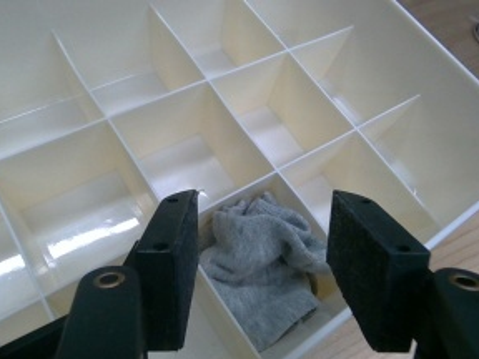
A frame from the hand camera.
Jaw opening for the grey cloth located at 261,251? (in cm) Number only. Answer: 4.9
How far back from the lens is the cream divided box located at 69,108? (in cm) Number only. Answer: 22.4
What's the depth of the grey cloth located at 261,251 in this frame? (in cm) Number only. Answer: 15.9
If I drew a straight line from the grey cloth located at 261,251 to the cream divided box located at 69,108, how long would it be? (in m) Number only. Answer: 0.153
